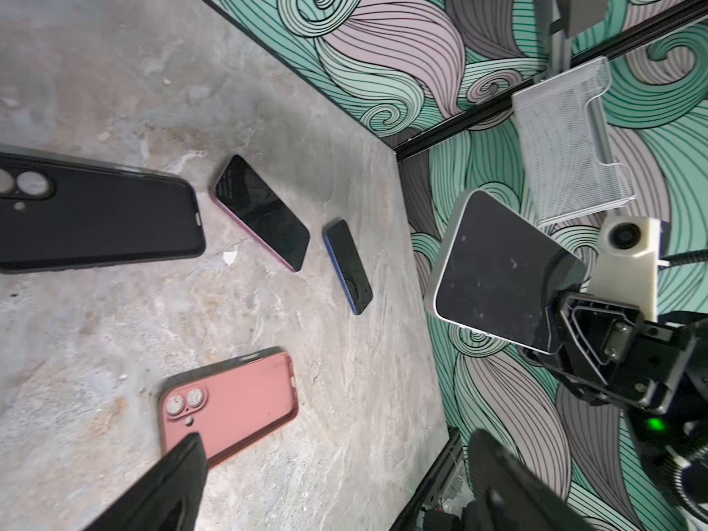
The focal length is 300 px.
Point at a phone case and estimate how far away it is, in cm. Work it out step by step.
Location: (101, 216)
Opposite edges: (80, 164), (87, 266)
Span in the image = √((87 − 80)² + (266 − 164)²) = 102 px
True span ≈ 7.6 cm
Depth = focal length × true span ÷ span in the image = 300 × 7.6 ÷ 102 = 22.4 cm
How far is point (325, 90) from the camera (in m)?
0.609
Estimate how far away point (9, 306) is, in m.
0.190
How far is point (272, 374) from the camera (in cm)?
34.3
